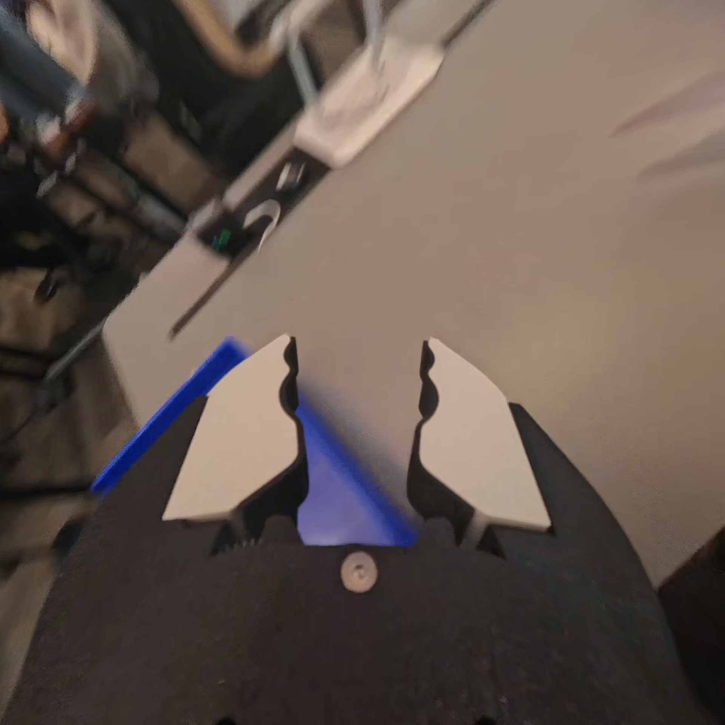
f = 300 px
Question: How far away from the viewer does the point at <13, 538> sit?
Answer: That's 164.5cm.

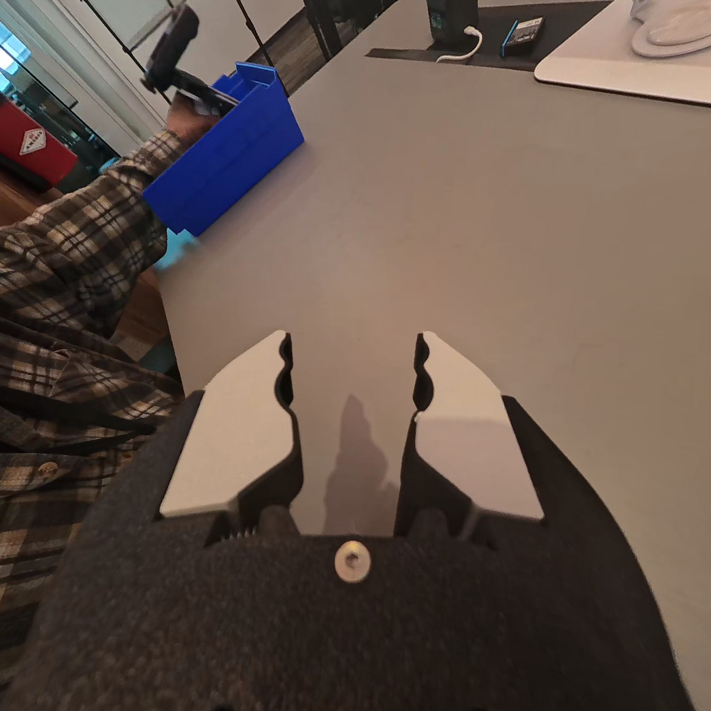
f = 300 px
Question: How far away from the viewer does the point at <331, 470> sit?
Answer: That's 24.8cm.

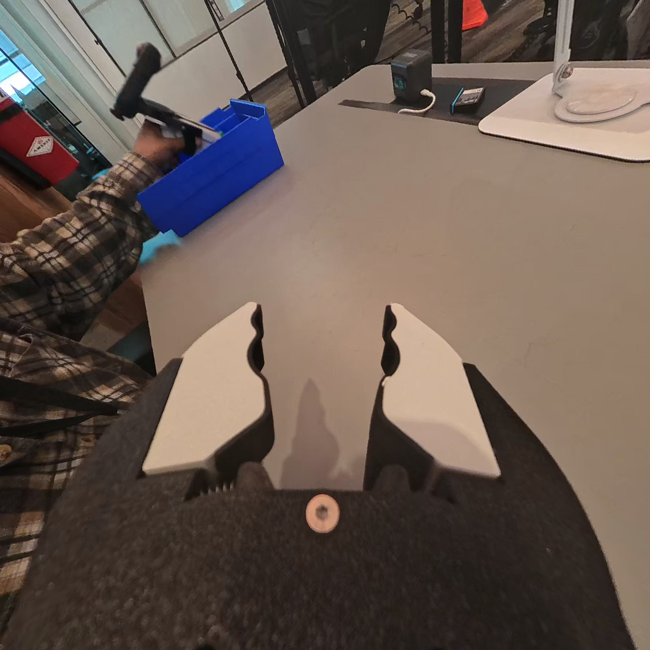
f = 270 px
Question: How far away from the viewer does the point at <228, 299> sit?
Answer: That's 39.0cm.

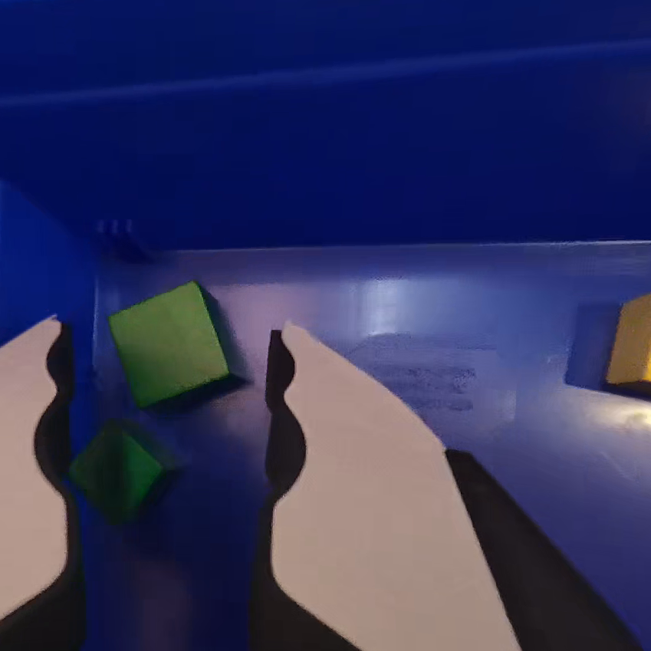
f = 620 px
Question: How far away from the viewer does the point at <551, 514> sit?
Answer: That's 16.5cm.

